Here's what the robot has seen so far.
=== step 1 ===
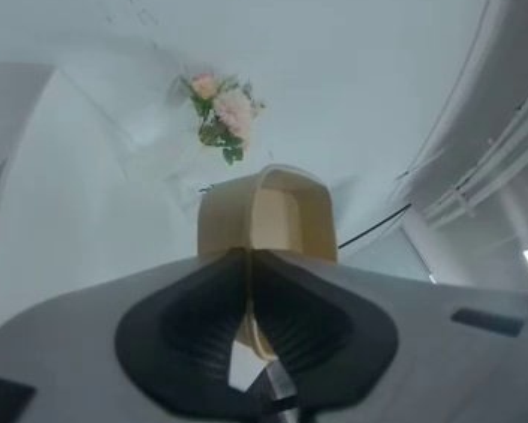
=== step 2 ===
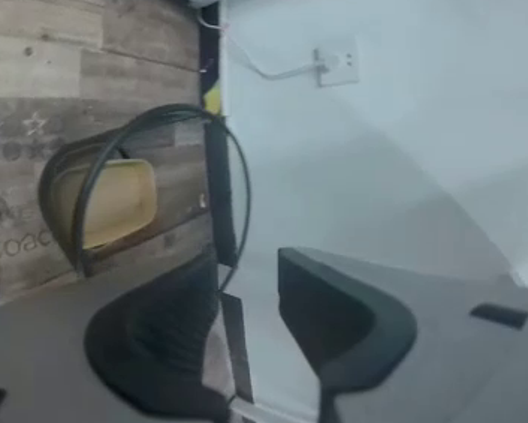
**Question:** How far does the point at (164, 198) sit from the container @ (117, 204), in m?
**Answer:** About 0.139 m.

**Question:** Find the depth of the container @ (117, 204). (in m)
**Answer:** About 0.370 m.

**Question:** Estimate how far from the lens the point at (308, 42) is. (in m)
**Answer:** About 0.384 m.

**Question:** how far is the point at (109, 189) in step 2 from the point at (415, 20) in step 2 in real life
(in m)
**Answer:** About 0.663 m.

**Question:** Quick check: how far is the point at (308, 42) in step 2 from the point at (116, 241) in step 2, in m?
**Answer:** About 0.589 m.

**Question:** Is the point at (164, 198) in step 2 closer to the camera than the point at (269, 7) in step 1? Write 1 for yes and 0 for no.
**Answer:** 0

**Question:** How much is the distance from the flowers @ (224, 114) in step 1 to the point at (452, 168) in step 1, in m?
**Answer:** About 3.737 m.

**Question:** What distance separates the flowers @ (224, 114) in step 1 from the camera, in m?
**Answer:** About 0.377 m.

